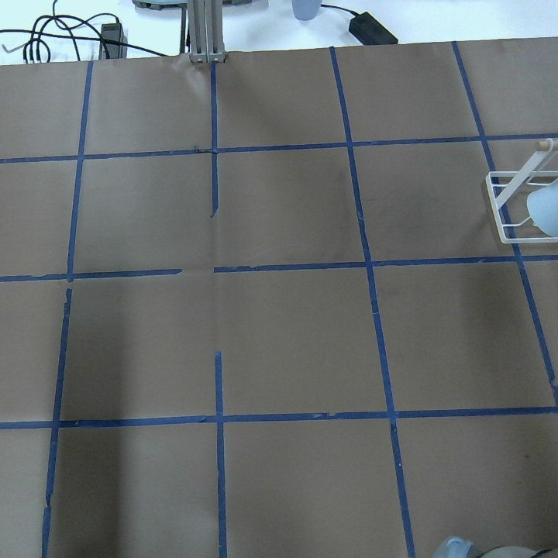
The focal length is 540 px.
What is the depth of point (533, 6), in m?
1.189
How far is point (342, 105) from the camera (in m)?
1.004
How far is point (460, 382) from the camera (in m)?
0.791
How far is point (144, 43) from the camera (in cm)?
121.2
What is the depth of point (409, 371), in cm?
79.9
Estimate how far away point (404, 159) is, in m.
0.950
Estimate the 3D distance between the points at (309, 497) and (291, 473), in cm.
3.9
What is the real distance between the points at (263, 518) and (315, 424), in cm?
14.6
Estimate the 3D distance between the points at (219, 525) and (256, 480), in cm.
7.7
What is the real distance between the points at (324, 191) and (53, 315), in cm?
50.1
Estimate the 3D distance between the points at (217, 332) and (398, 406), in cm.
28.4
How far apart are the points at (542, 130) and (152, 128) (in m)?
0.700
